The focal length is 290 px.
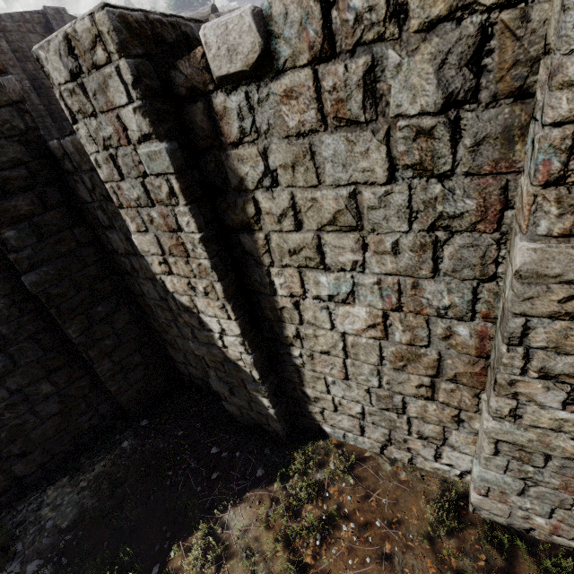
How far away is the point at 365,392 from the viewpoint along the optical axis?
4.23 m

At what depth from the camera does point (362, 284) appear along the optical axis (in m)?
3.20

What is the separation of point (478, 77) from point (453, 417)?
145 inches

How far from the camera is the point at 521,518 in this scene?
3631 mm

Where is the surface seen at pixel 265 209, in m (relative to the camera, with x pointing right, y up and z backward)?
(-0.24, 0.87, -3.21)

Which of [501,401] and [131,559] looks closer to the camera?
[501,401]

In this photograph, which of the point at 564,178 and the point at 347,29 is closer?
the point at 564,178

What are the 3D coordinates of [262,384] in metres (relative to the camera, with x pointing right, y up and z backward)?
(-0.40, -1.59, -4.68)

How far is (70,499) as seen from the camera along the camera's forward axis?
212 inches

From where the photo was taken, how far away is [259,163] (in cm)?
293

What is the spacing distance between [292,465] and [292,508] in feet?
1.92

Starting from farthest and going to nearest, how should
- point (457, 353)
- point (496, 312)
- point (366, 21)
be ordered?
point (457, 353)
point (496, 312)
point (366, 21)

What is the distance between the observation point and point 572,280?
1.93m

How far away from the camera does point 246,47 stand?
2334 millimetres

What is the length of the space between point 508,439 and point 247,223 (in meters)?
3.63

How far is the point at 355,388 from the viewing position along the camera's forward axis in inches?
169

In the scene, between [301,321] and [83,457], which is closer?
[301,321]

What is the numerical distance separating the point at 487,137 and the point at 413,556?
4.95 meters

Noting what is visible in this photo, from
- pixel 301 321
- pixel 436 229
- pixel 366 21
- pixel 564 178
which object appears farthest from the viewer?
pixel 301 321

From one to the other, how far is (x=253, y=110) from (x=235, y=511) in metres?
5.71

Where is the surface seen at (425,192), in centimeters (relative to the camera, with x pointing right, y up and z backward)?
(116, 79, -240)

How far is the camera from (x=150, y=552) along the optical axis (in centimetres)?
445

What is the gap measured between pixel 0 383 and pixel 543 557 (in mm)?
8446
